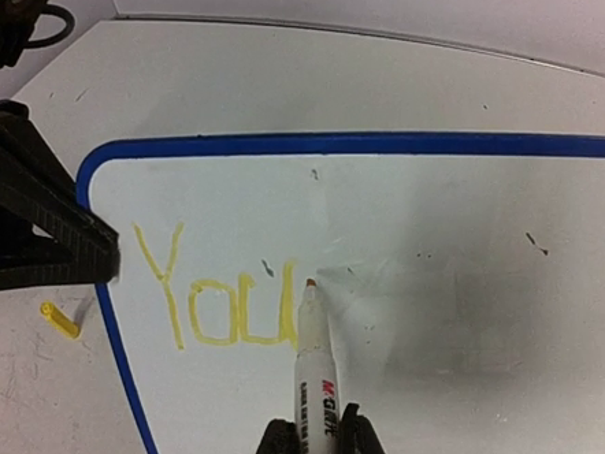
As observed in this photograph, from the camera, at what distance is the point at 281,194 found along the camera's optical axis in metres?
0.14

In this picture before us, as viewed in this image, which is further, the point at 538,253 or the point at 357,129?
the point at 357,129

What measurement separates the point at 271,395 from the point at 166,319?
4.9 centimetres

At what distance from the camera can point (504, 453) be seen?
15.9 cm

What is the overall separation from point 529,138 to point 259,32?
536mm

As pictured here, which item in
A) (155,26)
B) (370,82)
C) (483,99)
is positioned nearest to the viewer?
(483,99)

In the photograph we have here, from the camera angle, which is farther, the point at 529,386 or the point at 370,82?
the point at 370,82

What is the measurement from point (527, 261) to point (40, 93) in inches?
26.80

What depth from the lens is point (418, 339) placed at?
0.15 meters

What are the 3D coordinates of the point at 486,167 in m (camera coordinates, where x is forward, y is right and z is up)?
(0.125, 0.052, 0.016)

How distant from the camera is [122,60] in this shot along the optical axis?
23.86 inches

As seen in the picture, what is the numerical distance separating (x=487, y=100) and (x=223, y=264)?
37.4 cm

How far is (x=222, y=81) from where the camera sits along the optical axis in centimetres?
52.2

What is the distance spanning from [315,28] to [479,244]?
562 millimetres

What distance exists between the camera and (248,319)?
16.2 cm

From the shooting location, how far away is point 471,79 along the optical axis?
1.492 feet

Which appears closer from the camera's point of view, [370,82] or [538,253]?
[538,253]

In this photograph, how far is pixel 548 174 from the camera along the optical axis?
0.397 feet

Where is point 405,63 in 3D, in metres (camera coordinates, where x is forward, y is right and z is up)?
(0.490, 0.114, 0.180)

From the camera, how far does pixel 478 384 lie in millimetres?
150

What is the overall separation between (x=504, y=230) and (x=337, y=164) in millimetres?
53

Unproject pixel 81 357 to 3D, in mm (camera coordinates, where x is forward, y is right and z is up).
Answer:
(328, -170, -102)

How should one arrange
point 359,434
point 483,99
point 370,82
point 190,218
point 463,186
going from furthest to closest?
point 370,82 → point 483,99 → point 190,218 → point 463,186 → point 359,434
